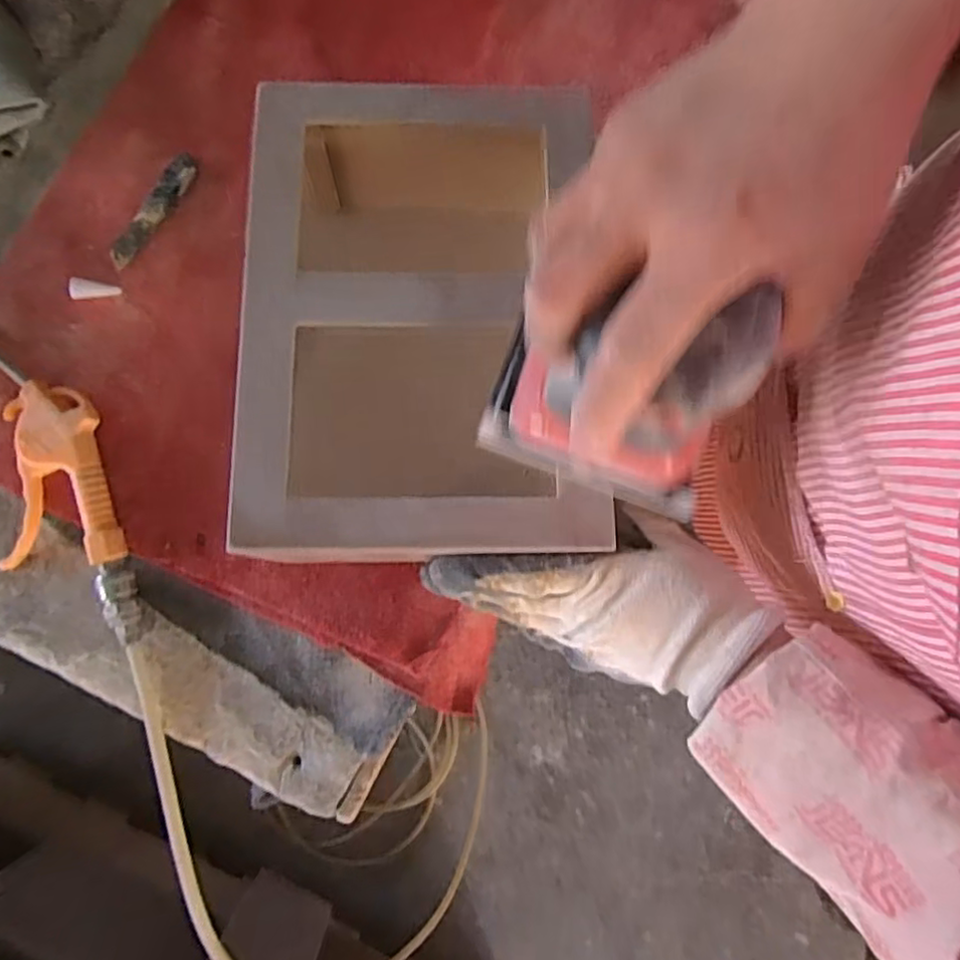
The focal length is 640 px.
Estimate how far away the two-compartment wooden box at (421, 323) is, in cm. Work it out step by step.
Endpoints: (412, 85), (412, 563)
Real span: about 30.3 cm
Span in pixels = 563 - 85 = 478 px
Depth = focal length * real span / span in pixels = 640 * 30.3 / 478 = 40.6 cm
